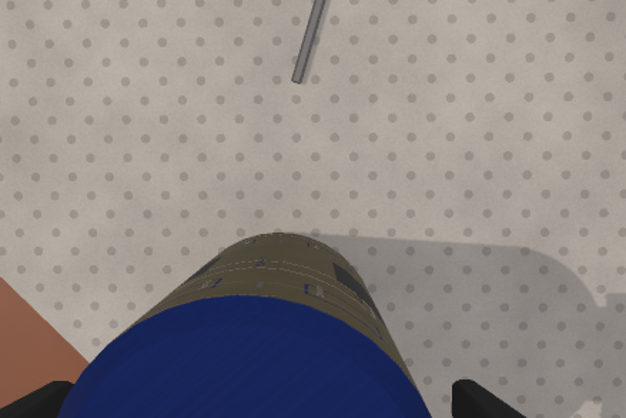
In the wrist view, the vertical jog that puts the tool tip in line with the surface at <191, 166> is 5.3 cm up.
Aiming the tool tip at the driver bit without moving forward requires 1.3 cm right and 10.7 cm up.
The surface at <191, 166> lies ahead of the gripper tips, along the gripper axis, by 8.4 cm.
The up/down move of the end effector in its own frame that lines it up with the can near <251, 383> is 1.6 cm up.
The end effector points straight at the surface at <613, 62> after shifting 12.5 cm right and 9.2 cm up.
To bring the tool in line with the surface at <191, 166>, nudge it left.
Ignoring sideways offset, the driver bit is ahead of the fingertips along the approach axis by 8.1 cm.
To point straight at the surface at <508, 130>, the robot's hand shifts in its camera picture up.
